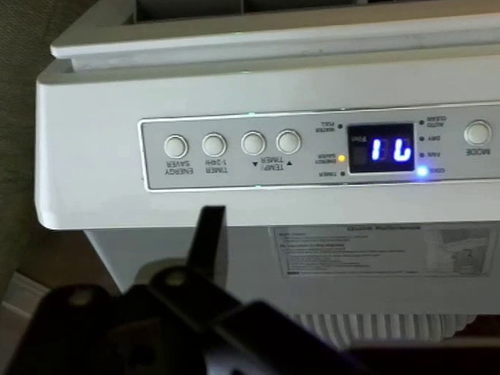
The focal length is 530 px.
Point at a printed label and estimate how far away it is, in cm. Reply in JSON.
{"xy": [376, 250], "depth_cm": 38.3}
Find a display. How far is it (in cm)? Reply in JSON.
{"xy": [380, 141], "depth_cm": 32.9}
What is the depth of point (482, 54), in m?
0.314
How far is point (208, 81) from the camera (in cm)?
33.6
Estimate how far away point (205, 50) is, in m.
0.345
